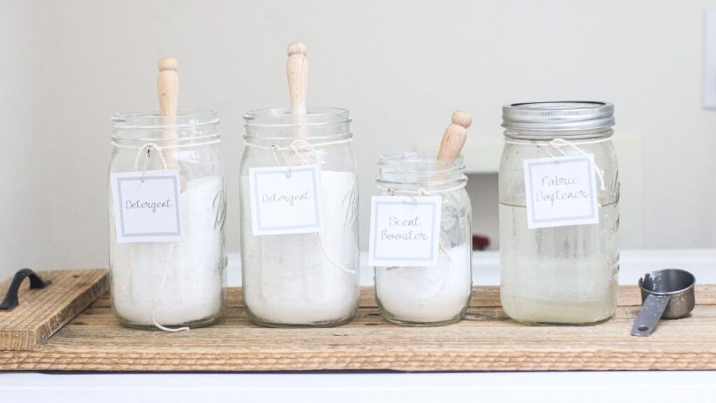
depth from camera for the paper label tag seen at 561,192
984 millimetres
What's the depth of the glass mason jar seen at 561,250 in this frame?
996 millimetres
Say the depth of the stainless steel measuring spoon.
1023 millimetres
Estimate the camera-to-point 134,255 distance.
1001 millimetres
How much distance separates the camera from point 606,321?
1018 millimetres
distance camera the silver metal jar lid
984 millimetres
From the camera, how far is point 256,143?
1017 millimetres
